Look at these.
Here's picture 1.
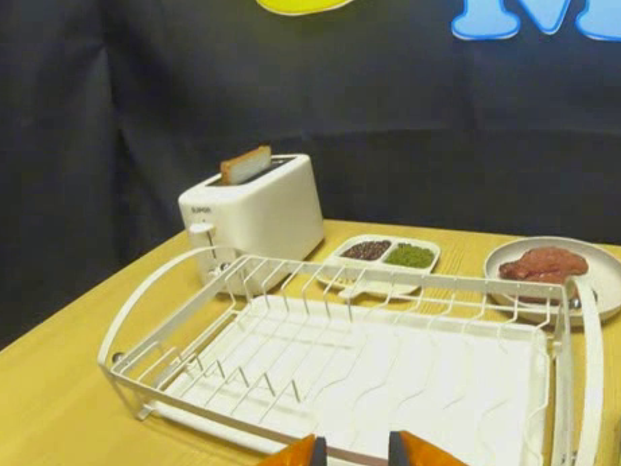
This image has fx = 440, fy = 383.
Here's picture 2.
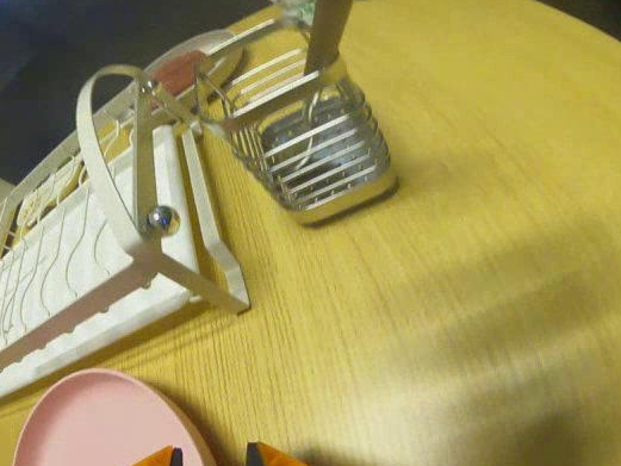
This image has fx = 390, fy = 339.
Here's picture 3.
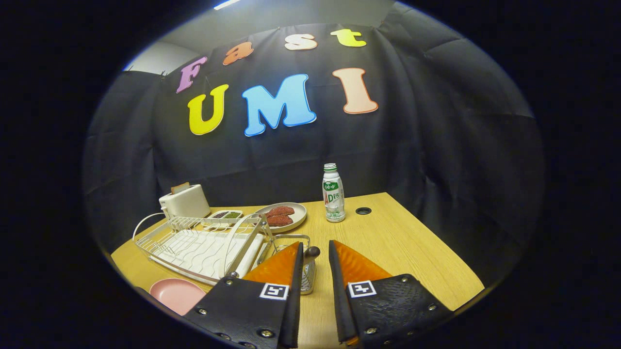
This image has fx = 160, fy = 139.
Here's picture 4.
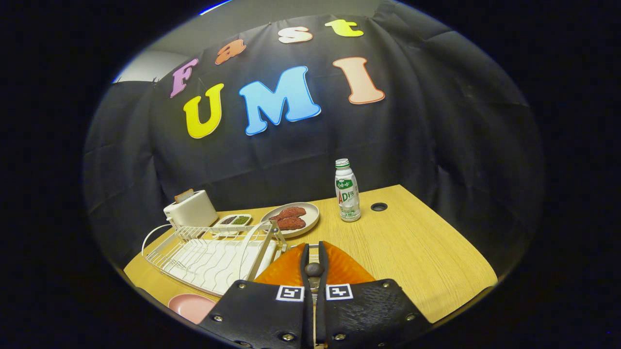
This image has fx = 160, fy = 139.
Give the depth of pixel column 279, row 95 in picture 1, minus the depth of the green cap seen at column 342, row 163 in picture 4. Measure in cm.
42.4 centimetres

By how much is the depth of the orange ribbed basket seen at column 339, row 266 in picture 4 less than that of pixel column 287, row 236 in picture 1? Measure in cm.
55.9 centimetres

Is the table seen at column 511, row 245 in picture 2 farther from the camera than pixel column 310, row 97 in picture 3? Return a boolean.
False

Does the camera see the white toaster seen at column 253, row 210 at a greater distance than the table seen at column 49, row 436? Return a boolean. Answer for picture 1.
True

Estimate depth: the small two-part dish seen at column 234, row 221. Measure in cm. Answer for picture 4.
56.9 centimetres

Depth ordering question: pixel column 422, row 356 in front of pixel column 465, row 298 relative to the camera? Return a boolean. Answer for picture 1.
True

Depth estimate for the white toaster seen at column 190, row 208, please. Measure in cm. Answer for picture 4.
47.0 centimetres

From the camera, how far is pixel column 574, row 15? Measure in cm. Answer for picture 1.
52.1 centimetres

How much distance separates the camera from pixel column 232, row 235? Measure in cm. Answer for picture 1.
56.3 centimetres

